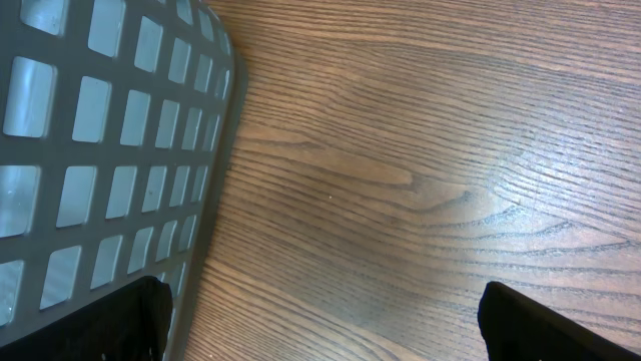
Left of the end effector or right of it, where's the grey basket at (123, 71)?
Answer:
left
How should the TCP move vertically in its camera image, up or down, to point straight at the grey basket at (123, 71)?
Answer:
up
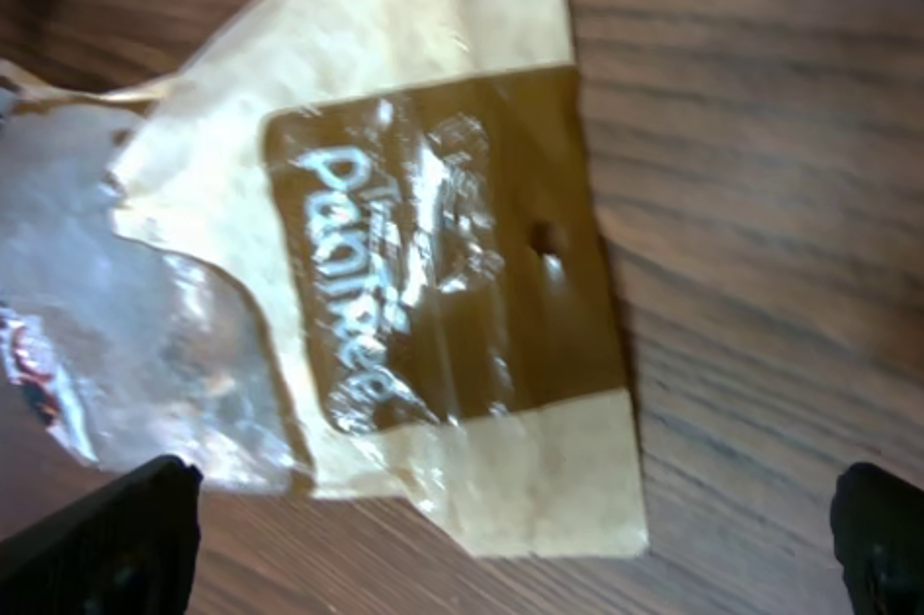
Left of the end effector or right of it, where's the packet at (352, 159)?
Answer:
left
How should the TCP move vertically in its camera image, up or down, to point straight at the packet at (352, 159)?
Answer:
up
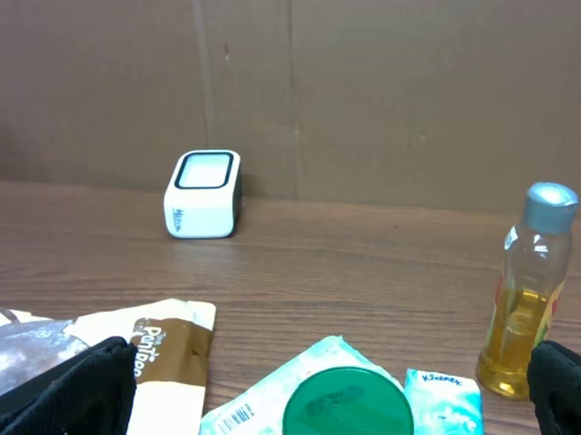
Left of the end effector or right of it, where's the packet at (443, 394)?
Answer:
right
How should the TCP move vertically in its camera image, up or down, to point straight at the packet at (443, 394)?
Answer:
down
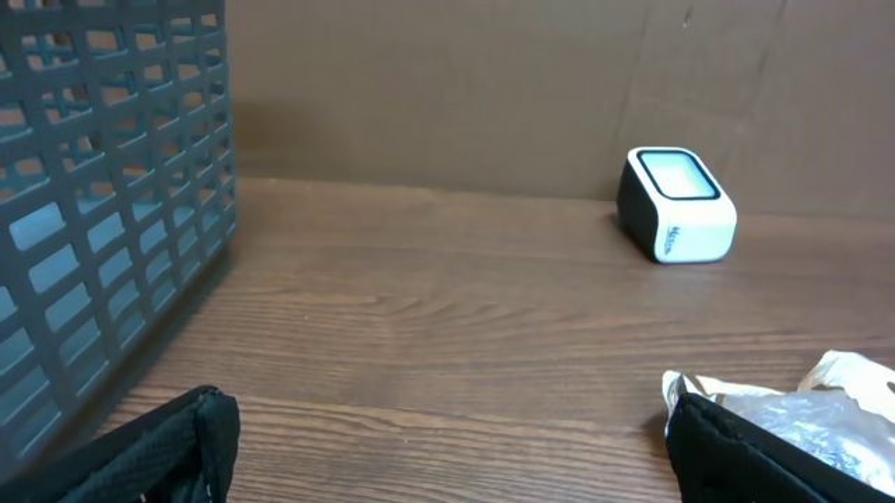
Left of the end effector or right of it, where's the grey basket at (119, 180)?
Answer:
left
